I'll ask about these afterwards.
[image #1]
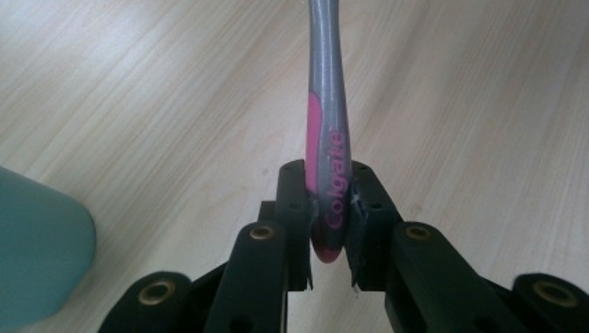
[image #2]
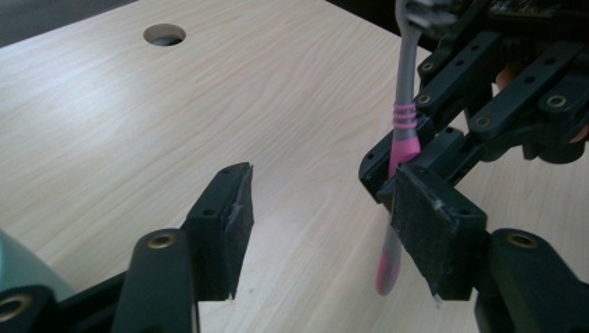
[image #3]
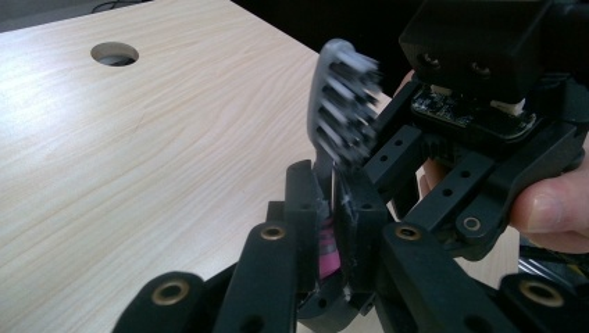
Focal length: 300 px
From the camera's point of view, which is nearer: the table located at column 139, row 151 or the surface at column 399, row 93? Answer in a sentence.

Of the table located at column 139, row 151 and the surface at column 399, row 93, nearest the camera position is the surface at column 399, row 93.

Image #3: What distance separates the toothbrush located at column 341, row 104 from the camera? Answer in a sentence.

From where the picture was taken, the toothbrush located at column 341, row 104 is about 3.3 inches away.

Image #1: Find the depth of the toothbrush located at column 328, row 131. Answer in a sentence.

Relative to the camera, the toothbrush located at column 328, row 131 sits at a depth of 3.3 inches.

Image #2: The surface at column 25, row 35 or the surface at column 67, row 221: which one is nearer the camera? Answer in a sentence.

Of the surface at column 25, row 35 and the surface at column 67, row 221, the lower depth value goes to the surface at column 67, row 221.

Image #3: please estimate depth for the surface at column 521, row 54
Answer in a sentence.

The distance between the lens and the surface at column 521, row 54 is 3.9 inches.

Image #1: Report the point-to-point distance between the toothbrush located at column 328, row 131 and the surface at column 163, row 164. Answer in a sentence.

The 3D distance between the toothbrush located at column 328, row 131 and the surface at column 163, row 164 comes to 5.3 inches.

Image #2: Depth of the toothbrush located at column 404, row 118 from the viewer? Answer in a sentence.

The z-distance from the camera to the toothbrush located at column 404, row 118 is 4.9 inches.

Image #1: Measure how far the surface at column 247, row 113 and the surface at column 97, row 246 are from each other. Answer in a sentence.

A straight line from the surface at column 247, row 113 to the surface at column 97, row 246 would be 4.6 inches long.

